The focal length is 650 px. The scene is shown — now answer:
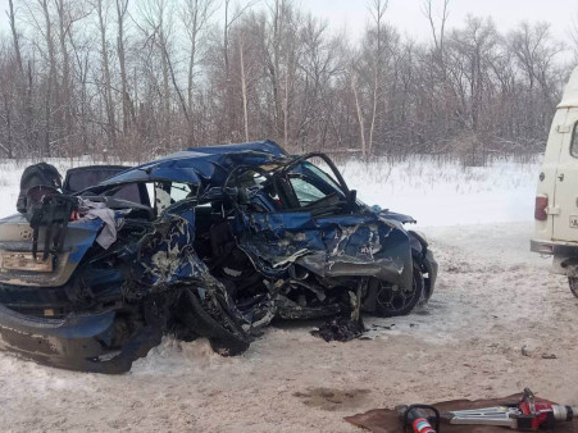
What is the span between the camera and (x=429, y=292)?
273 inches

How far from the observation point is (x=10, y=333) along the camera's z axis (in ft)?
15.2

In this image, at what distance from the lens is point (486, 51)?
137 ft

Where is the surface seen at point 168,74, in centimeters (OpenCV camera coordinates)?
(-555, -652, 2988)

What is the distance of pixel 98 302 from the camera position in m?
4.73

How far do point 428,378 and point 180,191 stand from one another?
272cm

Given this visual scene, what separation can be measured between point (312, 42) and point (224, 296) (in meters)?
33.0

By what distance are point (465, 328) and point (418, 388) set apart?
1749 mm

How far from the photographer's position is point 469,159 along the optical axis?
93.4ft

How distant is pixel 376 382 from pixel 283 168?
2195mm

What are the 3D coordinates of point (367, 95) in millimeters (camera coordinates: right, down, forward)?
(4101, -6364, 34464)

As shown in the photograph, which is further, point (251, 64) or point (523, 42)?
point (523, 42)

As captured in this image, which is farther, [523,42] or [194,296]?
[523,42]

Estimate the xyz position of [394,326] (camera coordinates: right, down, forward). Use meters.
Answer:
(1.01, 1.05, 6.31)

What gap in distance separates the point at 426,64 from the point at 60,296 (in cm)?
3776

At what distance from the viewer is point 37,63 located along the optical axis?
30366mm

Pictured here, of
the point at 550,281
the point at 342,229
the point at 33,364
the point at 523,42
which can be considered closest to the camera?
the point at 33,364

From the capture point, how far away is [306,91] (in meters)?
33.1

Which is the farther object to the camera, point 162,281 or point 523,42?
point 523,42

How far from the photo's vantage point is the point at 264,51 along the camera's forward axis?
101 ft

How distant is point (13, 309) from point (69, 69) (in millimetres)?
27685

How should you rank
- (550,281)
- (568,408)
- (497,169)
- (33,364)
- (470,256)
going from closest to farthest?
1. (568,408)
2. (33,364)
3. (550,281)
4. (470,256)
5. (497,169)

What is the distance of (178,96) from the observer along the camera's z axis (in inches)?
1135
